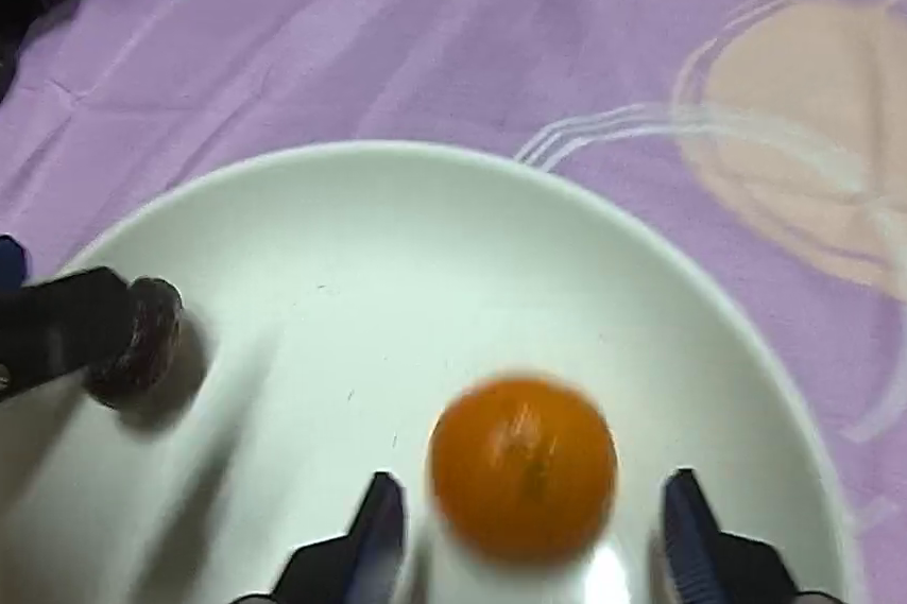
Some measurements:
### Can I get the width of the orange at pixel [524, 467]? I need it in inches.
roughly 1.6 in

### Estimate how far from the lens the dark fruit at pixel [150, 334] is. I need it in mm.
roughly 155 mm

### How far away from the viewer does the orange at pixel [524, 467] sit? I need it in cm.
roughly 12.8 cm

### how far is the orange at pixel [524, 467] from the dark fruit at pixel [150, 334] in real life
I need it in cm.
roughly 10.9 cm

